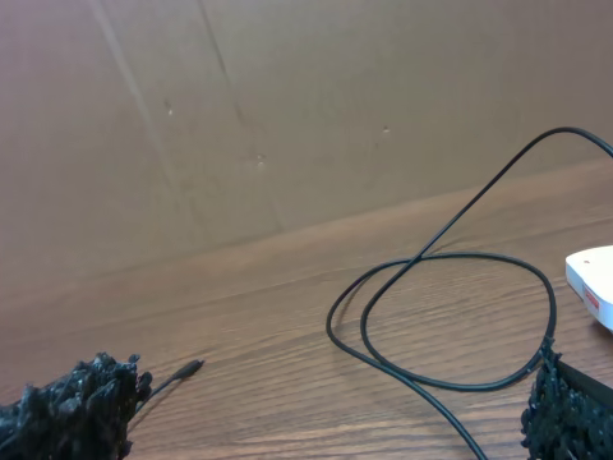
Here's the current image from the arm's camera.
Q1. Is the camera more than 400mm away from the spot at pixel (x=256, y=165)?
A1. yep

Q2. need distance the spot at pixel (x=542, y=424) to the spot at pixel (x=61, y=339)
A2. 627mm

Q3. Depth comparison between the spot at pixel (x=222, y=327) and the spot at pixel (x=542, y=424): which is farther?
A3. the spot at pixel (x=222, y=327)

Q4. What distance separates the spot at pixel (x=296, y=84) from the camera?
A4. 573mm

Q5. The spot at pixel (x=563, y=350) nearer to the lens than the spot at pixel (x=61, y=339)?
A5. yep

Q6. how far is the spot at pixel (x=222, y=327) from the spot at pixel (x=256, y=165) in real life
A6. 259mm

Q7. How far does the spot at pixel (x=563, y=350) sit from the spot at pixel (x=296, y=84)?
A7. 451mm

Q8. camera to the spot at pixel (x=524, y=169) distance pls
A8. 577mm

